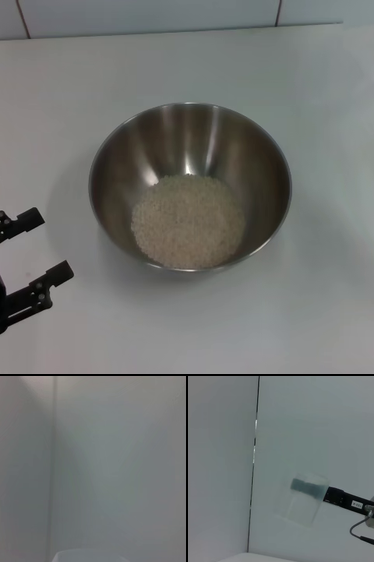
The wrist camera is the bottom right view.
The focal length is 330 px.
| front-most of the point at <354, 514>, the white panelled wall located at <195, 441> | The white panelled wall located at <195, 441>. |
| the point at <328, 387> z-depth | 94.5 cm. |
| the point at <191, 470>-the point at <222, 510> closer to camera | The point at <191, 470>. |
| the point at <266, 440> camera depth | 100.5 cm. |
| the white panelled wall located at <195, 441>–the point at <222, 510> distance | 21.2 cm. |
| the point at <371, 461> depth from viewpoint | 88.3 cm. |
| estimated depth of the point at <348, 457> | 90.6 cm. |
